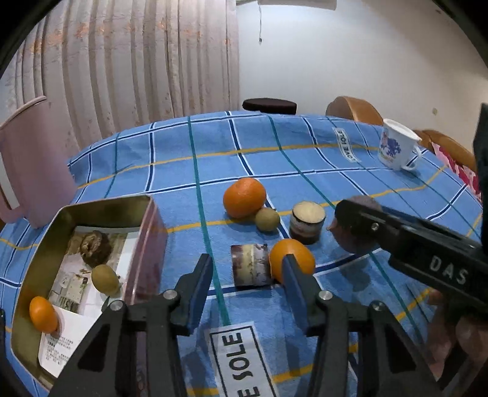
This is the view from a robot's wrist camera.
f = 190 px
Operator: The dark wrinkled fruit at (92,246) from the blue checked cloth at (213,152), distance?
Robot: Approximately 24.3 cm.
Operator: The large orange at (244,197) from the small brownish-green round fruit at (267,218), distance?
Robot: Approximately 3.1 cm.
Operator: The small orange at (302,251) from the dark mottled skin at (250,265), distance?
Robot: Approximately 4.1 cm.
Operator: When you look at this photo, can you tell me which of the two, the small brownish-green round fruit at (267,218) or the green-brown oval fruit at (105,278), is positioned farther away from the camera that took it?
Robot: The small brownish-green round fruit is further away.
Operator: Judging by the image, how wide do you think the small brownish-green round fruit at (267,218) is?
Robot: I'd estimate 2.5 cm.
Operator: Can you see whether the dark wrinkled fruit at (92,246) or the blue checked cloth is farther from the camera?
Robot: The blue checked cloth is further.
